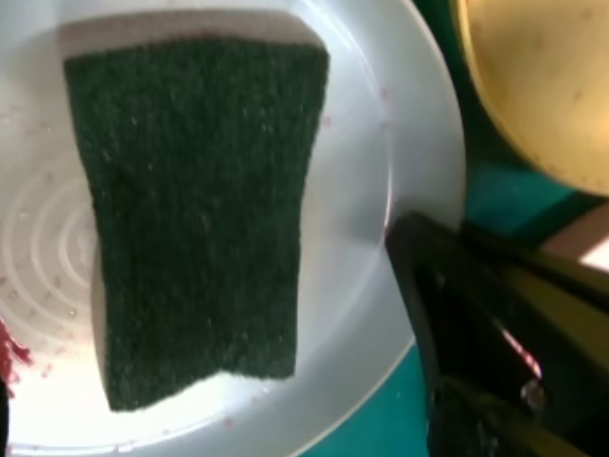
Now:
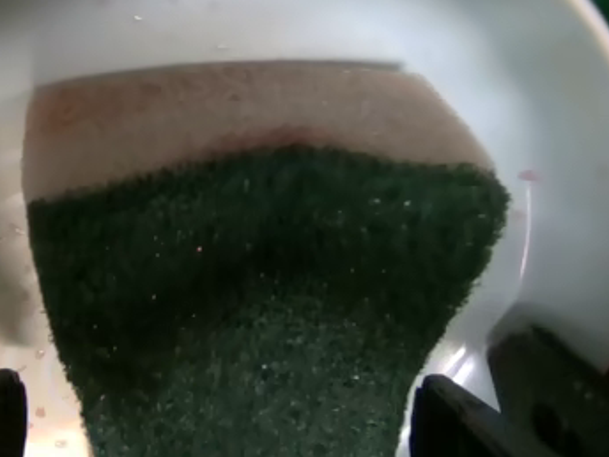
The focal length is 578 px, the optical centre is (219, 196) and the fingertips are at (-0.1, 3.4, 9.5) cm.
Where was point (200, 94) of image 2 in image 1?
[159, 19]
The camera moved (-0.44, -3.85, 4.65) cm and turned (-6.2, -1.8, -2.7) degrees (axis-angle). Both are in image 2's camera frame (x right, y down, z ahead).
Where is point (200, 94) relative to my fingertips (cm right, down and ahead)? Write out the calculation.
Same point in image 1: (159, 19)
Lens distortion: small
Corrected for the turn = (159, 19) rotated by (6.2, 1.8, 2.7) degrees = (185, -54)
Disparity in y = -54 − 94 = -148 px
Pixels from centre = -54 − 196 = -250 px
Depth = (focal length × move down − pixels from centre × move ahead) / disparity = (578 × (-3.85) − (-250) × 4.65) / (-148) = (-2225.3 − (-1162.5)) / (-148) = -1062.8 / (-148) = 7.2 cm
Right of the camera = (x − centre x) × depth / focal length = (200 − 219) × 7.2 / 578 = -0.2 cm
Down from the camera = (y − centre y) × depth / focal length = (94 − 196) × 7.2 / 578 = -1.3 cm
Offset = (right, down, depth) − fingertips = (-0.2, -1.3, 7.2) − (-0.1, 3.4, 9.5) = (-0.1, -4.7, -2.3) cm
Between the fingers? no
